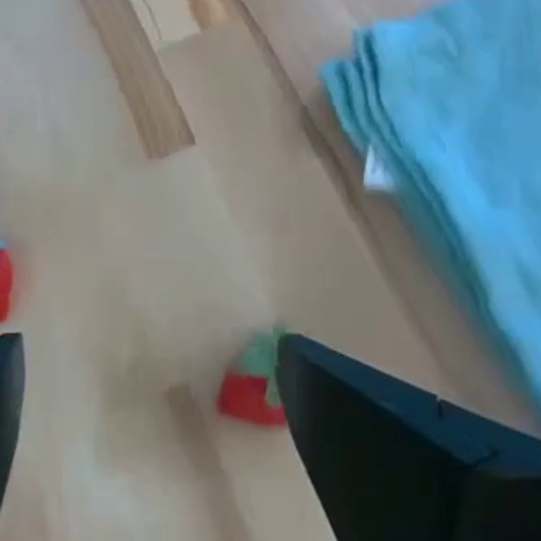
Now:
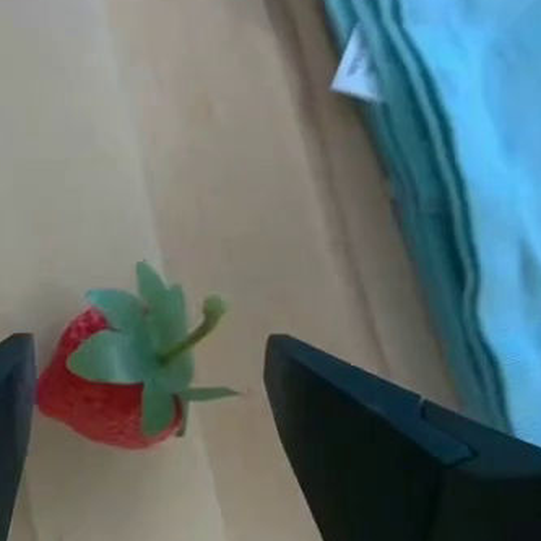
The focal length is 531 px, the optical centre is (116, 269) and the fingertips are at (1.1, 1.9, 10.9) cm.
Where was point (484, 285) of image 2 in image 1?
[493, 294]
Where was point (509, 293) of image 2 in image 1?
[514, 295]
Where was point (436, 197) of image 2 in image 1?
[444, 244]
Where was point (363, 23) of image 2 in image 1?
[373, 141]
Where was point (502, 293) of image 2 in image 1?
[508, 296]
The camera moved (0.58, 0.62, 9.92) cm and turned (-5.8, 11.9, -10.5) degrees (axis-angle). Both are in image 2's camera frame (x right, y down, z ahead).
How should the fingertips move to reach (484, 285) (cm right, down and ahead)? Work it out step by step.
Match in image 1: (493, 294)
Lens distortion: small
Without the rotation = (493, 294) rotated by (5.8, -11.9, 10.5) degrees = (341, 292)
Disparity in x = 341 - 484 = -143 px
Pixels from centre = 341 - 116 = 225 px
Depth = (focal length * move right - pixels from centre * move ahead) / disparity = (531 * 0.58 - 225 * 9.92) / (-143) = (307.98 - 2232) / (-143) = -1924.02 / (-143) = 13.5 cm
Right of the camera = (x - centre x) * depth / focal length = (484 - 116) * 13.5 / 531 = 9.4 cm
Down from the camera = (y - centre y) * depth / focal length = (285 - 269) * 13.5 / 531 = 0.4 cm
From the fingertips = (right, down, depth) - fingertips = (9.4, 0.4, 13.5) - (1.1, 1.9, 10.9) = (8.3, -1.5, 2.6) cm
Would the fingertips close on that exact spot? no
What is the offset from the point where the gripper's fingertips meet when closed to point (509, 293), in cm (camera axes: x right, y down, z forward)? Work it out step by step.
Match in image 1: (514, 295)
Lens distortion: small
Without the rotation = (514, 295) rotated by (5.8, -11.9, 10.5) degrees = (357, 296)
Disparity in x = 357 - 509 = -152 px
Pixels from centre = 357 - 116 = 241 px
Depth = (focal length * move right - pixels from centre * move ahead) / disparity = (531 * 0.58 - 241 * 9.92) / (-152) = (307.98 - 2390.72) / (-152) = -2082.74 / (-152) = 13.7 cm
Right of the camera: about 10.3 cm
Down from the camera: about 0.6 cm
From the fingertips = (right, down, depth) - fingertips = (10.3, 0.6, 13.7) - (1.1, 1.9, 10.9) = (9.2, -1.3, 2.8) cm
Would the fingertips close on that exact spot? no
